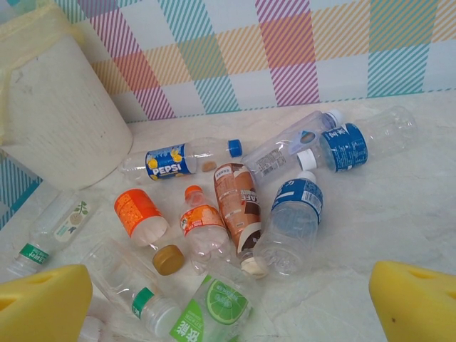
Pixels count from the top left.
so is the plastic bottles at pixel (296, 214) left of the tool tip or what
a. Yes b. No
b.

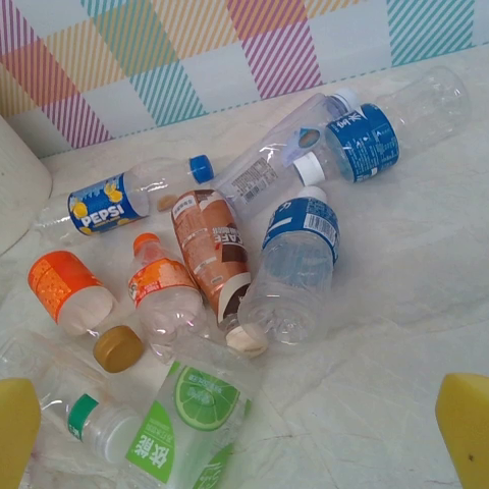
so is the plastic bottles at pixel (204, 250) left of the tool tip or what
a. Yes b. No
a.

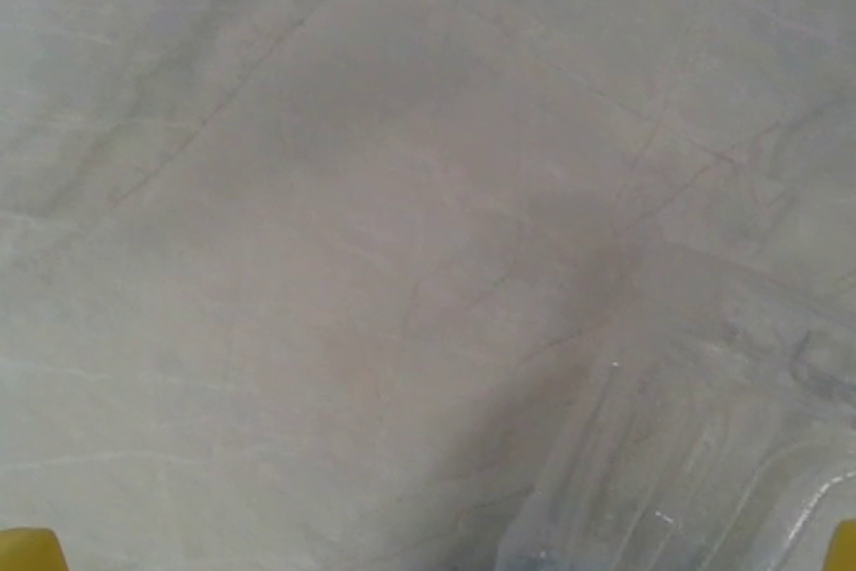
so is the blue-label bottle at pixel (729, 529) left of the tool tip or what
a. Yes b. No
b.

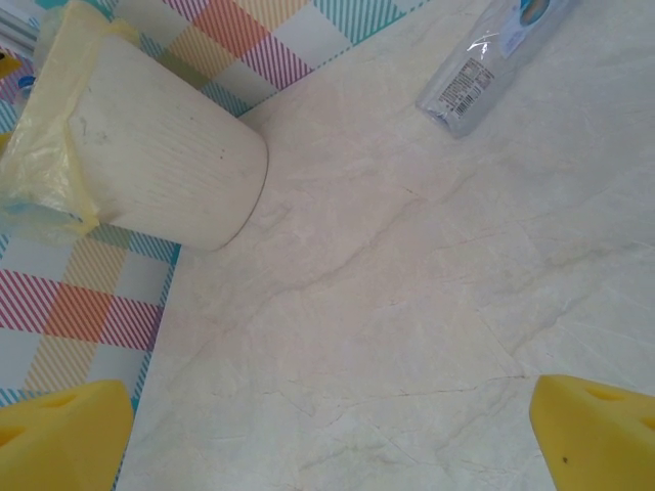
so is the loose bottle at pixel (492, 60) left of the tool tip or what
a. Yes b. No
b.

